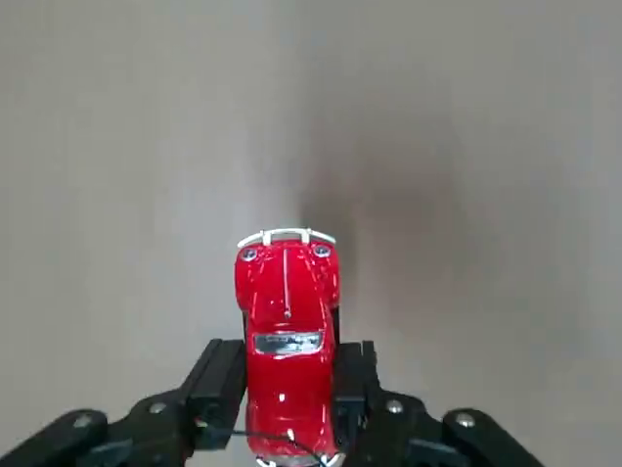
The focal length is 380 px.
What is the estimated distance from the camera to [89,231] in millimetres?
316

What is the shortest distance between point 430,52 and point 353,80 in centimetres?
6.3

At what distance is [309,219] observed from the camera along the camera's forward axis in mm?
305

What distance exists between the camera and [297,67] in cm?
29.9

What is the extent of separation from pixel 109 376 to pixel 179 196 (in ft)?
0.55

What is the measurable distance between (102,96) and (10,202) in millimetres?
117

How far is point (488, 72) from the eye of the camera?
0.29 meters

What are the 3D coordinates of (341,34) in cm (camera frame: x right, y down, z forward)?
(2.4, -15.3, 29.2)

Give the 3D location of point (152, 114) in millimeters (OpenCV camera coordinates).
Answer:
(-130, -98, 310)

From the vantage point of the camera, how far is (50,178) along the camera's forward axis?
31.3 cm

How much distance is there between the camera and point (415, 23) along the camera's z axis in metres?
0.29

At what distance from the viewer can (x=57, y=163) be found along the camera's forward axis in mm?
313

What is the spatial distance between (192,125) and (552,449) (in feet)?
1.36

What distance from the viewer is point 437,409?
318 millimetres
